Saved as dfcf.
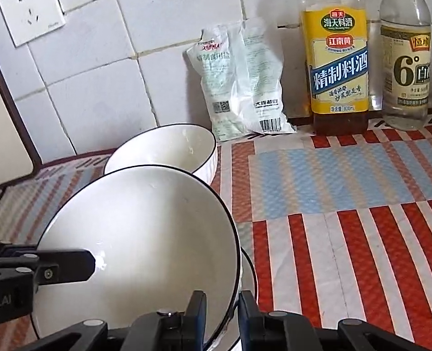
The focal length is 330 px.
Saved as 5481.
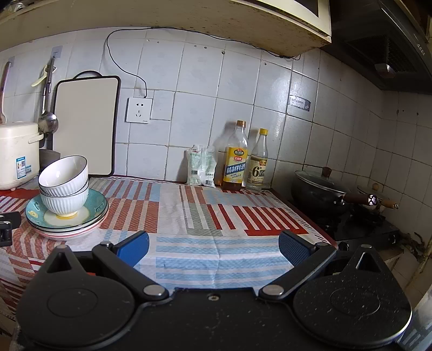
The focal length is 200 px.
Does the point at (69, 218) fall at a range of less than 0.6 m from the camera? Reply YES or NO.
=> YES
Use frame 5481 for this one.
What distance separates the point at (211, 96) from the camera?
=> 0.693 m
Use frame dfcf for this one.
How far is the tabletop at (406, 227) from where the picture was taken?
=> 0.274 m
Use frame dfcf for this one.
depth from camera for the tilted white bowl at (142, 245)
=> 0.178 m
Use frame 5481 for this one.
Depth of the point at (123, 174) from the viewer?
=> 0.726 m
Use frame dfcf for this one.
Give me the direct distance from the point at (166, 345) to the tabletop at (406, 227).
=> 0.267 m
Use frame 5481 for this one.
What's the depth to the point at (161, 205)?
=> 0.546 m
